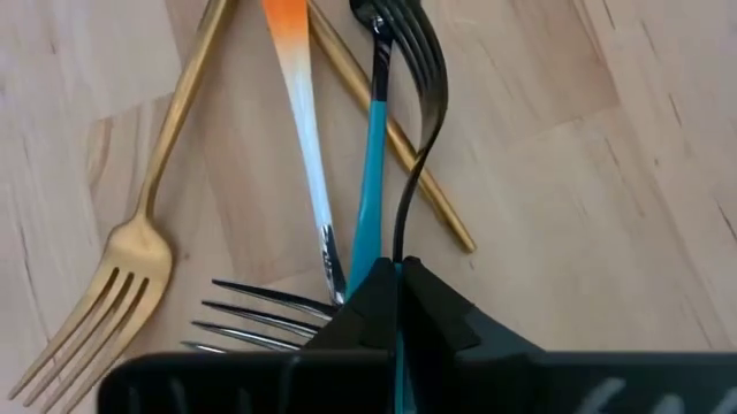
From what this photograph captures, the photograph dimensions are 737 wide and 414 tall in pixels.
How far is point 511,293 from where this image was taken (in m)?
0.12

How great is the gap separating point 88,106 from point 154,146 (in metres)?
0.03

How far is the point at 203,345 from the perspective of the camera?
12.5cm

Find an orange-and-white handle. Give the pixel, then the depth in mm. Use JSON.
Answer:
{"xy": [293, 79], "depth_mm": 124}

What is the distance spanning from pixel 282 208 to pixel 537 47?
0.336ft

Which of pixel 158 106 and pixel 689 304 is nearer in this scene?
pixel 689 304

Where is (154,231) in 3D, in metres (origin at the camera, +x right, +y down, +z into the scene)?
(-0.073, 0.008, 0.130)

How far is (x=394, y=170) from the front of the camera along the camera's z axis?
126mm

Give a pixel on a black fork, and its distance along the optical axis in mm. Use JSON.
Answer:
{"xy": [411, 46], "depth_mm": 127}

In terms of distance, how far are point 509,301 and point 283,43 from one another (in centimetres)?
11.2

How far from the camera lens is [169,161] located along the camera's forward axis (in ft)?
0.44

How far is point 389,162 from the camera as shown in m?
0.13

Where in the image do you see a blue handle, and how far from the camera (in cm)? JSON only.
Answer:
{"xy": [369, 173], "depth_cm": 12.1}

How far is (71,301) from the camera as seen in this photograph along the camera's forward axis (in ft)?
0.43

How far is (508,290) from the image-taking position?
118mm

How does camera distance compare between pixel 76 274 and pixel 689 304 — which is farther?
pixel 76 274

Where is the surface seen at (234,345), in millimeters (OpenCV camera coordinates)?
(-43, 46, 124)

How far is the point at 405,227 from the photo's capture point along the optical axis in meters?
0.12

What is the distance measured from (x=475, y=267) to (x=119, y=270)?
12.3 centimetres
